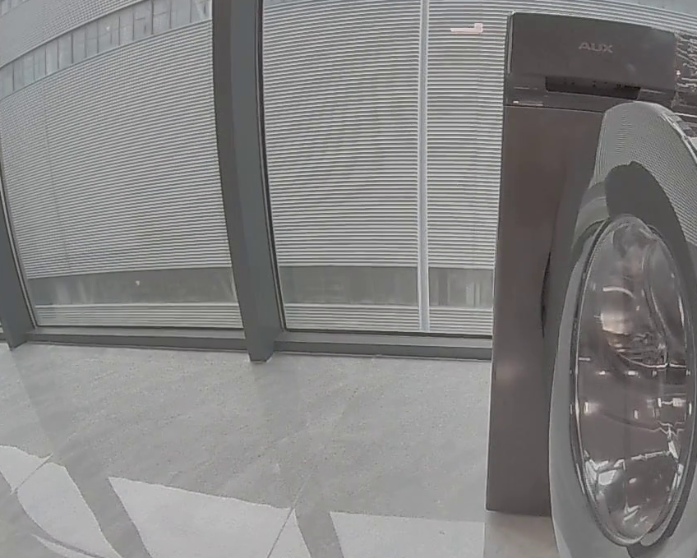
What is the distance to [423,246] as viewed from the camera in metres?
1.379

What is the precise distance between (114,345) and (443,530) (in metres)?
1.605

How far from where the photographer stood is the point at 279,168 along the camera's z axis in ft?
4.799

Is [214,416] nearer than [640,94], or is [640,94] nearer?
[640,94]

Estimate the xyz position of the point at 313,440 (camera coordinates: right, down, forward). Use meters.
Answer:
(-0.100, 0.393, 1.038)

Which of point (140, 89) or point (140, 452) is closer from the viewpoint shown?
point (140, 452)

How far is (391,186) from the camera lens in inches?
53.51

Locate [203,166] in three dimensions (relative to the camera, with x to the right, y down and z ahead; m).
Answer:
(-0.503, -0.386, 1.511)

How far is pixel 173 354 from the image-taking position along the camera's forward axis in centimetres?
165.8

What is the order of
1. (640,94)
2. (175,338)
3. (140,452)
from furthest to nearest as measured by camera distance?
(175,338) → (140,452) → (640,94)

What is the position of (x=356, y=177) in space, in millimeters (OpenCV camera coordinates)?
(17, -322, 1389)

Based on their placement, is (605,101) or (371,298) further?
(371,298)

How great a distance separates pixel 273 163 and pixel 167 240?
517mm

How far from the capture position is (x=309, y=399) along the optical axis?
1.232 meters

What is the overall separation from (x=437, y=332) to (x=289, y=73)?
0.976 m

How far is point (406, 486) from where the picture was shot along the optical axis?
0.833m

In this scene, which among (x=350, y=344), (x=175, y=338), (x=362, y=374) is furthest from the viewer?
(x=175, y=338)

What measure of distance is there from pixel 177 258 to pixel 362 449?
3.513ft

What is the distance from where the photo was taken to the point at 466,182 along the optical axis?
127.9 centimetres

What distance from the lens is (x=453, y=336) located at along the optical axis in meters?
1.428

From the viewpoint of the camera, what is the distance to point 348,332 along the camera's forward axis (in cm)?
155.2

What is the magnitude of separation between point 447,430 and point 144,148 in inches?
56.12

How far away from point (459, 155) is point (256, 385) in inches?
36.81
